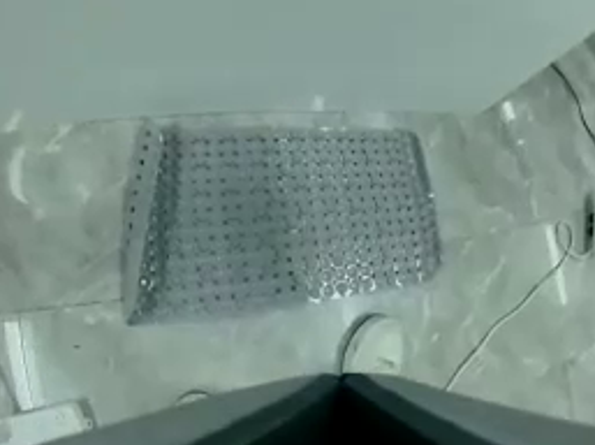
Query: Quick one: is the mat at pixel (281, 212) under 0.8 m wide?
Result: Yes.
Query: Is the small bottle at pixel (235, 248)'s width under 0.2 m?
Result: I'd need a view that shows the small bottle, and this one doesn't.
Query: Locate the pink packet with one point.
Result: There isn't a pink packet in this view.
